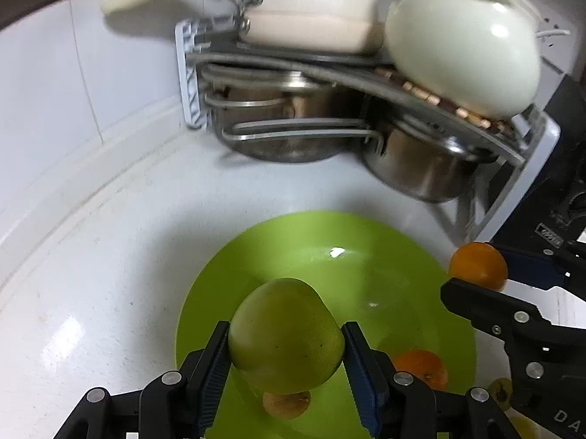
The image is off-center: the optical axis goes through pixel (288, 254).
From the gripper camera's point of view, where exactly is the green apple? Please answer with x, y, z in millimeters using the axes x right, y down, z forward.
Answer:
0, 26, 90
